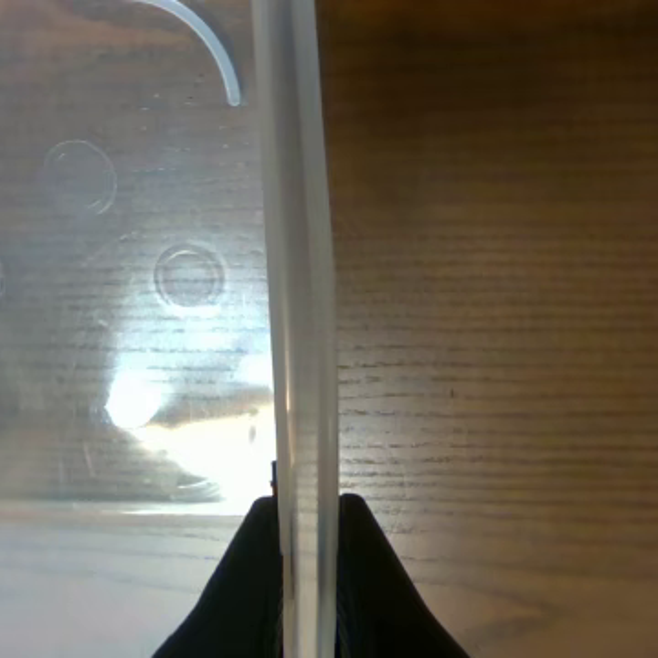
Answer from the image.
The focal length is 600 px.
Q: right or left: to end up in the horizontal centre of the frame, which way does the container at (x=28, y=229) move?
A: Right.
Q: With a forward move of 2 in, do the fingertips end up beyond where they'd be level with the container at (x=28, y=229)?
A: No.
